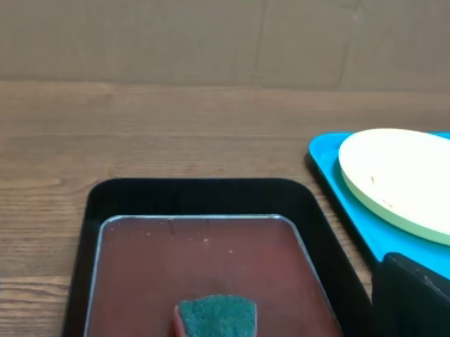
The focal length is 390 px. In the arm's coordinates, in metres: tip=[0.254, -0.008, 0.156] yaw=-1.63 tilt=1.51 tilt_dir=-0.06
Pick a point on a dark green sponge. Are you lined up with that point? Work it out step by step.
Dark green sponge: at (218, 317)
Spot straight below the gripper: below the picture
Offset right in the picture ~ 0.029 m
Offset up in the picture ~ 0.084 m
Picture right, in the arm's axes = (cos(yaw), sin(yaw)) = (cos(-1.63), sin(-1.63)) = (-0.059, -0.998)
Picture up, in the arm's axes = (-sin(yaw), cos(yaw)) = (0.998, -0.059)
Move = offset right * picture right + offset up * picture up = 0.029 * (-0.059, -0.998) + 0.084 * (0.998, -0.059) = (0.082, -0.034) m
Goal = tip + move = (0.254, -0.008) + (0.082, -0.034) = (0.336, -0.042) m
Distance to move = sqrt(0.082**2 + (-0.034)**2) = 0.089 m
Lined up (within 0.02 m)? 0.089 >= 0.02, so no
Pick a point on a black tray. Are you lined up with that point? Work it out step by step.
Black tray: at (122, 196)
Spot straight below the gripper: below the picture
Offset right in the picture ~ -0.046 m
Offset up in the picture ~ 0.198 m
Picture right, in the arm's axes = (cos(yaw), sin(yaw)) = (cos(-1.63), sin(-1.63)) = (-0.059, -0.998)
Picture up, in the arm's axes = (-sin(yaw), cos(yaw)) = (0.998, -0.059)
Move = offset right * picture right + offset up * picture up = -0.046 * (-0.059, -0.998) + 0.198 * (0.998, -0.059) = (0.200, 0.034) m
Goal = tip + move = (0.254, -0.008) + (0.200, 0.034) = (0.454, 0.026) m
Distance to move = sqrt(0.200**2 + 0.034**2) = 0.203 m
Lined up (within 0.02 m)? 0.203 >= 0.02, so no
